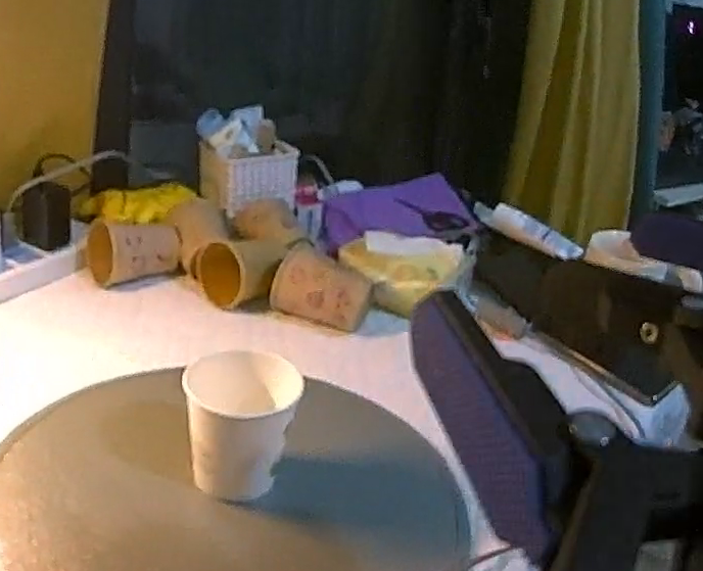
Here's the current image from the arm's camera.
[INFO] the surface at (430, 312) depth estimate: 12 centimetres
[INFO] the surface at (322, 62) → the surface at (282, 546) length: 65 centimetres
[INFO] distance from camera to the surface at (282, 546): 36 centimetres
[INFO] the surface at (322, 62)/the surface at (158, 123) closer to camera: The surface at (158, 123)
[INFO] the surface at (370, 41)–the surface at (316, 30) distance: 11 centimetres
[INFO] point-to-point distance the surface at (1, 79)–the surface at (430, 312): 54 centimetres
